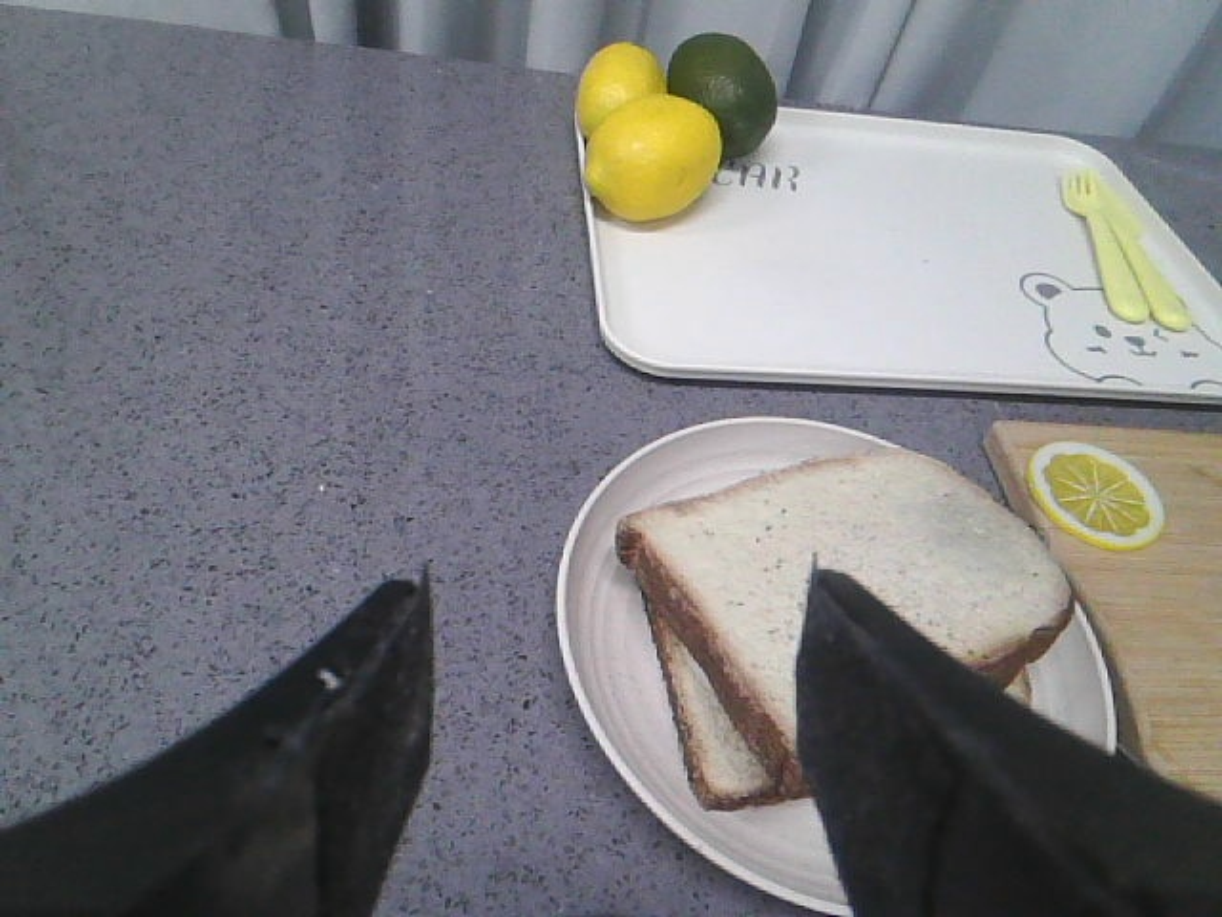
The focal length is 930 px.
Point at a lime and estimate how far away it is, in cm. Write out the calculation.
Pixel: (715, 67)
Edges: (685, 40), (766, 134)
Apparent size = √((766 − 685)² + (134 − 40)²) = 124 px
True size ≈ 7.6 cm
Depth = focal length × true size ÷ apparent size = 930 × 7.6 ÷ 124 = 57.0 cm
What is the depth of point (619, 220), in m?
0.531
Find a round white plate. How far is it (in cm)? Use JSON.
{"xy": [774, 845], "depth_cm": 29.8}
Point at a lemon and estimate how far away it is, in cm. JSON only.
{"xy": [1093, 491], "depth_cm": 41.2}
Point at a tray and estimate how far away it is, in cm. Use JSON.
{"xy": [892, 253], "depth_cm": 55.5}
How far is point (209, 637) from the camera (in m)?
0.322
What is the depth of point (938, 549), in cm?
34.0
